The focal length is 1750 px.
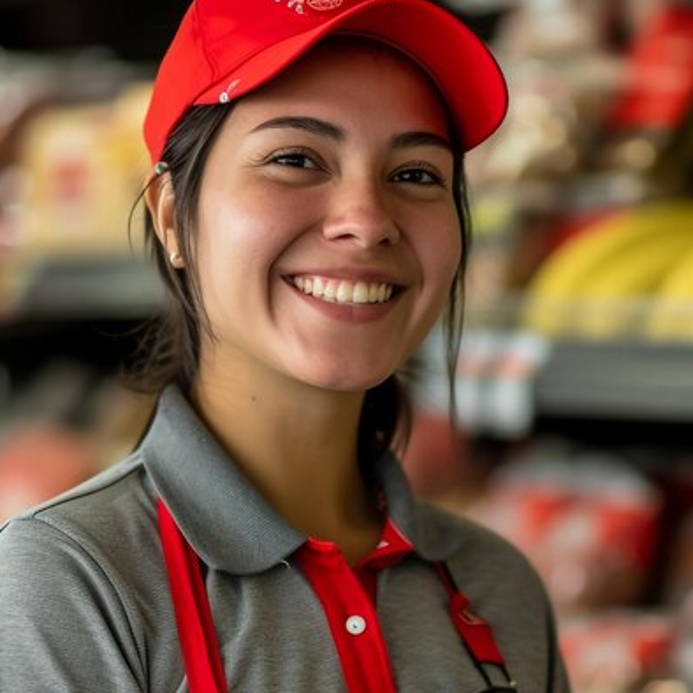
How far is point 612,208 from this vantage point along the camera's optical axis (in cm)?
239

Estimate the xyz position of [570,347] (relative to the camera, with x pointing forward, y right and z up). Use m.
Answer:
(2.10, 0.27, 0.00)

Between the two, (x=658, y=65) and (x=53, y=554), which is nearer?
(x=53, y=554)

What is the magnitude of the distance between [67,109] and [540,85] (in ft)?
3.71

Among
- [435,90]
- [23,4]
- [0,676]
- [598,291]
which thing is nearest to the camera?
[0,676]

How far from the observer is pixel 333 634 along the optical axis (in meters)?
1.27

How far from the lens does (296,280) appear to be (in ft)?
4.18

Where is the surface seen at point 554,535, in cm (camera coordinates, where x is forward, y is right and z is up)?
(253, 30, -27)

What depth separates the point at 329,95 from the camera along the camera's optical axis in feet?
4.19

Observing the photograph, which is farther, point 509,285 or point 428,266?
point 509,285

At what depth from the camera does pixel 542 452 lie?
2.75 m

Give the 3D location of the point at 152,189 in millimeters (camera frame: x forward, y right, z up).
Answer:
(1347, -149, 121)

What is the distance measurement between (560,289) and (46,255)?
1.00m

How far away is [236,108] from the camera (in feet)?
4.19

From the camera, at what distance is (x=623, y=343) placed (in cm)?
206

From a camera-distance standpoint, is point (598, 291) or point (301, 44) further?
point (598, 291)

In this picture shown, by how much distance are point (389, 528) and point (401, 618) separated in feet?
0.30

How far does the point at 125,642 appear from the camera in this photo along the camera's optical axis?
46.5 inches

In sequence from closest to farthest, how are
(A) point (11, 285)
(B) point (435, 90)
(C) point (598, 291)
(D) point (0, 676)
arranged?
(D) point (0, 676) < (B) point (435, 90) < (C) point (598, 291) < (A) point (11, 285)

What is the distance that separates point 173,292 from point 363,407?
0.74ft

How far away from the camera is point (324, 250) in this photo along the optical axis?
1264 millimetres

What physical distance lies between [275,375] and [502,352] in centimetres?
89

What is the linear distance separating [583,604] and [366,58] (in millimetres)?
1314
